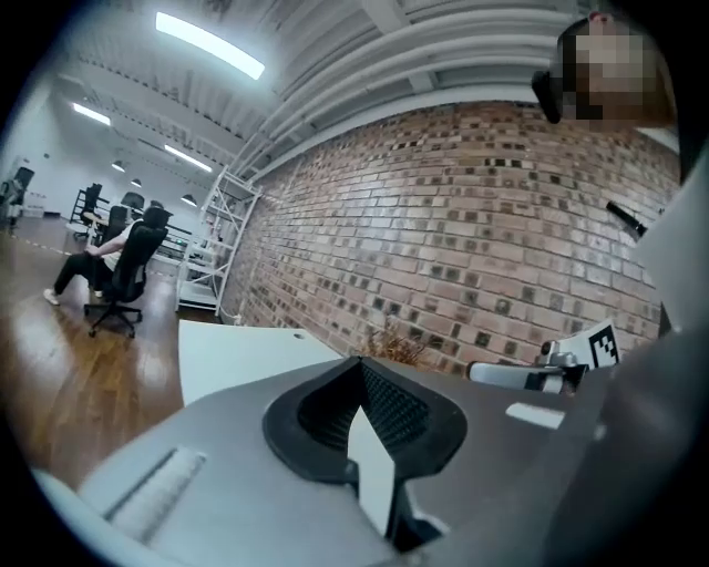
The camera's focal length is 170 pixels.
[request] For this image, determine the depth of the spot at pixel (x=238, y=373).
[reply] Approximately 36.5cm.
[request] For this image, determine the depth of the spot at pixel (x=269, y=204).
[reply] Approximately 173.6cm.
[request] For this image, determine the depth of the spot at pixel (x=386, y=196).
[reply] Approximately 80.2cm.
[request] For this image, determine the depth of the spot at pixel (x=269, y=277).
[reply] Approximately 127.0cm.
